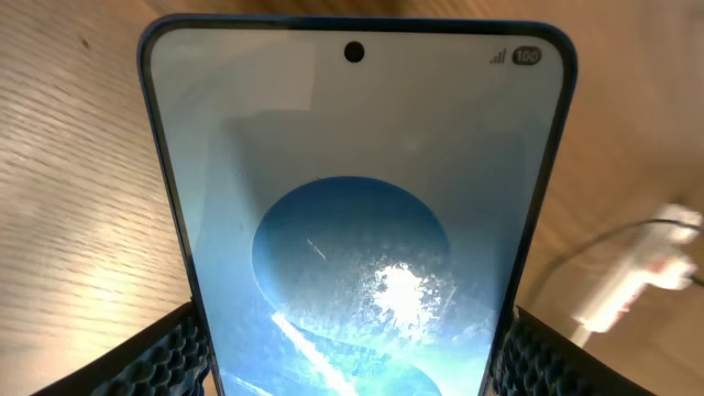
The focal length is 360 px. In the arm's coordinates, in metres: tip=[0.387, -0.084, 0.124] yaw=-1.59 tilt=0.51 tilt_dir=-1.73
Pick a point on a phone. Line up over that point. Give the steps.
Phone: at (358, 132)
Spot straight below the gripper: (351, 324)
Offset right in the picture ≈ 0.000 m
Offset up in the picture ≈ 0.054 m
Picture right, in the arm's axes = (cos(yaw), sin(yaw)) = (cos(-1.59), sin(-1.59)) = (-0.019, -1.000)
Picture up, in the arm's axes = (-sin(yaw), cos(yaw)) = (1.000, -0.019)
Move = offset right × picture right + offset up × picture up = 0.000 × (-0.019, -1.000) + 0.054 × (1.000, -0.019) = (0.054, -0.001) m
New position = tip + move = (0.387, -0.084) + (0.054, -0.001) = (0.441, -0.085) m
Distance to move = √(0.054² + (-0.001)²) = 0.054 m
Lined up to begin with (within 0.02 m)? 0.054 ≥ 0.02, so no
